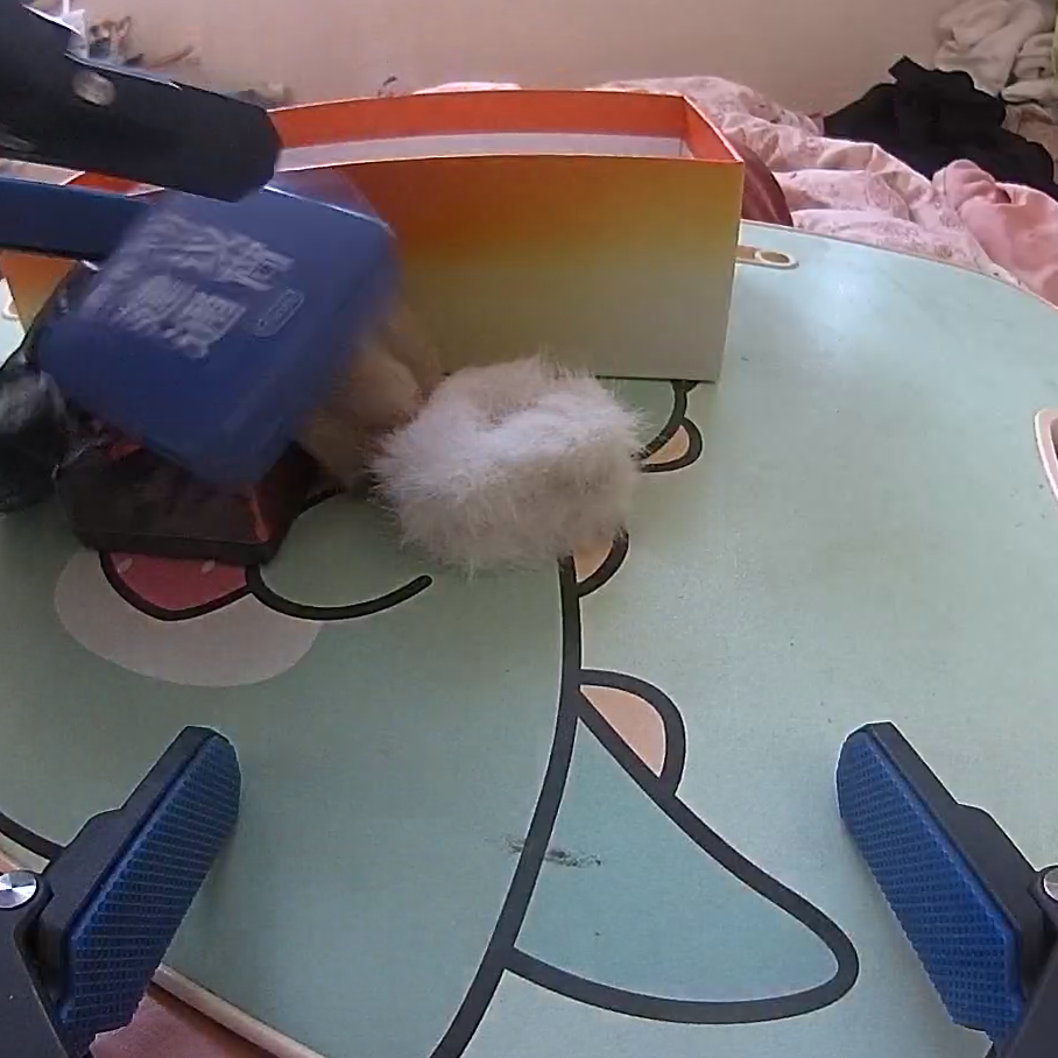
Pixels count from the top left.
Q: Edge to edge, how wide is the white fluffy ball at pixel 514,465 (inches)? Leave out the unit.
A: 2.2
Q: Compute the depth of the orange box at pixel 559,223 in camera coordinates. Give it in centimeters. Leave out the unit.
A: 17.2
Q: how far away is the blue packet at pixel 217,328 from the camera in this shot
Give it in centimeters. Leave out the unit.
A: 12.3
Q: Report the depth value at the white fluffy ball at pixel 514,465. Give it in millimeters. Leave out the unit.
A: 137
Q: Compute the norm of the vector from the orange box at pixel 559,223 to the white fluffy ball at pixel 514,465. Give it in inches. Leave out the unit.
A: 3.0
